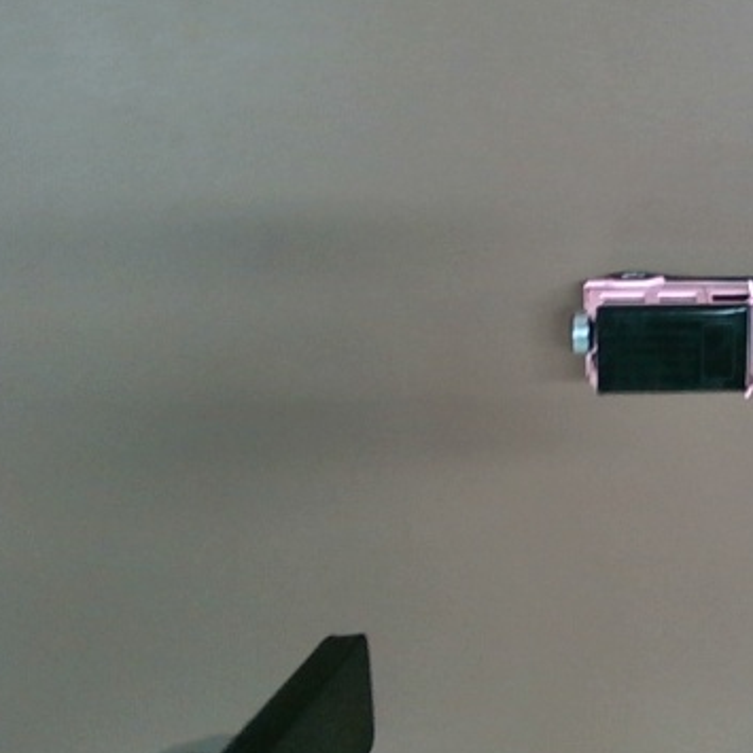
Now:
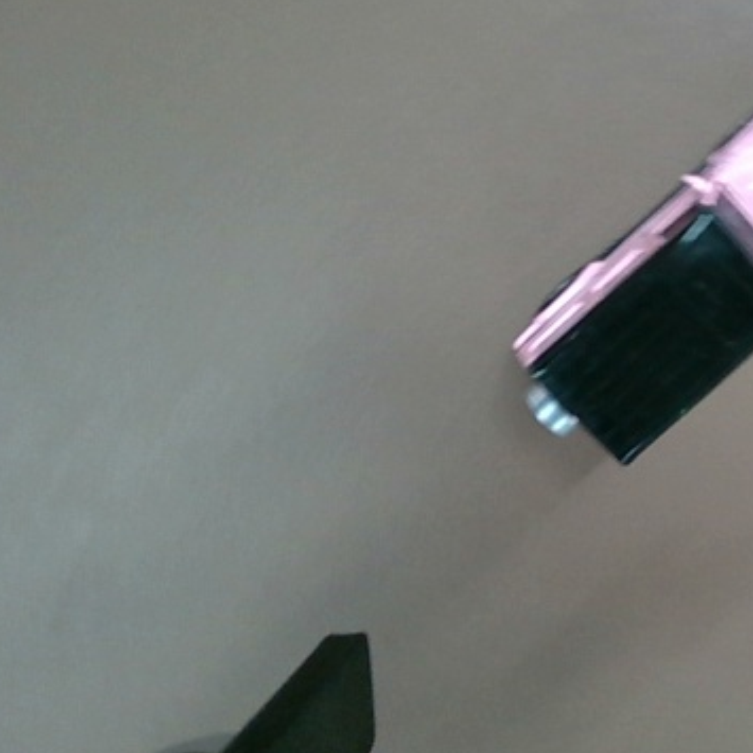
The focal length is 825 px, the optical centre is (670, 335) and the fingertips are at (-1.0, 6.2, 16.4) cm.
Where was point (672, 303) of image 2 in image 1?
[694, 337]
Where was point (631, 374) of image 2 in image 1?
[644, 352]
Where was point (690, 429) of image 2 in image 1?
[647, 403]
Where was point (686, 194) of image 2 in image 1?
[742, 287]
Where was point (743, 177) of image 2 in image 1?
out of view
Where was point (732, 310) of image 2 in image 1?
[719, 364]
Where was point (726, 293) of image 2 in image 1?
[723, 353]
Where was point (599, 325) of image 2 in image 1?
[650, 318]
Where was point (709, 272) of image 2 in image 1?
[724, 336]
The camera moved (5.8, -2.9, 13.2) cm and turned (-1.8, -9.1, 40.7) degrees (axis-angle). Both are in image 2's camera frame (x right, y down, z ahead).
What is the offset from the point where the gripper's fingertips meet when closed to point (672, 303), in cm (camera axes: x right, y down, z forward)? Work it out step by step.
Same point in image 1: (694, 337)
Lens distortion: small
Corrected for the turn = (694, 337) rotated by (1.8, 9.1, -40.7) degrees = (802, 251)
Shift in x = 802 − 672 = 130 px
Pixels from centre = 802 − 670 = 132 px
Depth = (focal length × move right − pixels from centre × move ahead) ÷ shift = (825 × 5.8 − 132 × 13.2) ÷ 130 = (4785 − 1742.4) ÷ 130 = 3042.6 ÷ 130 = 23.4 cm
Right of the camera = (x − centre x) × depth ÷ focal length = (672 − 670) × 23.4 ÷ 825 = 0.1 cm
Down from the camera = (y − centre y) × depth ÷ focal length = (303 − 335) × 23.4 ÷ 825 = -0.9 cm
From the fingertips = (right, down, depth) − fingertips = (0.1, -0.9, 23.4) − (-1.0, 6.2, 16.4) = (1.1, -7.1, 7.0) cm
Between the fingers? no
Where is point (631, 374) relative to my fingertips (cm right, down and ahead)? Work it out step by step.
Same point in image 1: (644, 352)
Lens distortion: small
Corrected for the turn = (644, 352) rotated by (1.8, 9.1, -40.7) degrees = (773, 296)
Shift in x = 773 − 631 = 142 px
Pixels from centre = 773 − 670 = 103 px
Depth = (focal length × move right − pixels from centre × move ahead) ÷ shift = (825 × 5.8 − 103 × 13.2) ÷ 142 = (4785 − 1359.6) ÷ 142 = 3425.4 ÷ 142 = 24.1 cm
Right of the camera = (x − centre x) × depth ÷ focal length = (631 − 670) × 24.1 ÷ 825 = -1.1 cm
Down from the camera = (y − centre y) × depth ÷ focal length = (374 − 335) × 24.1 ÷ 825 = 1.1 cm
From the fingertips = (right, down, depth) − fingertips = (-1.1, 1.1, 24.1) − (-1.0, 6.2, 16.4) = (-0.1, -5.1, 7.7) cm
Between the fingers? no
